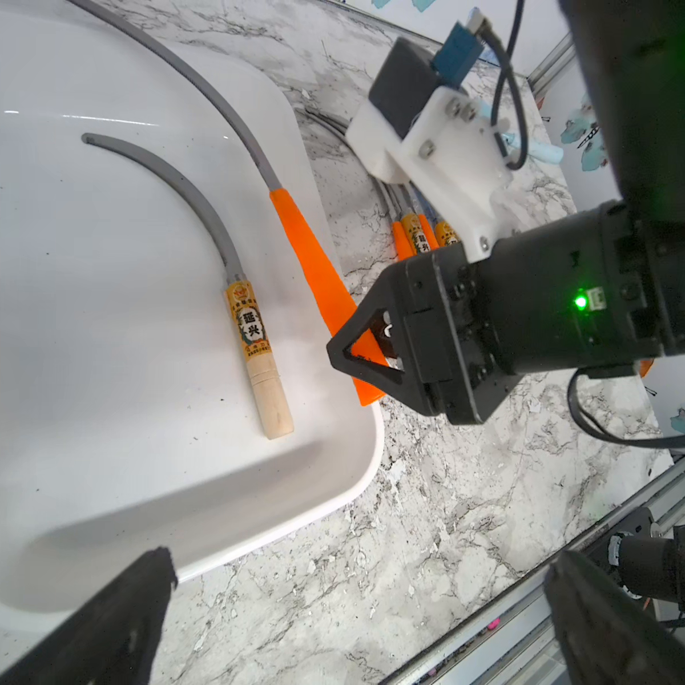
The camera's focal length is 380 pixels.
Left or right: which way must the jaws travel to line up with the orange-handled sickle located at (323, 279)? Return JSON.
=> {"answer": "left"}
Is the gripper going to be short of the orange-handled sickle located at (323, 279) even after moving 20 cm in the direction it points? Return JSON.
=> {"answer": false}
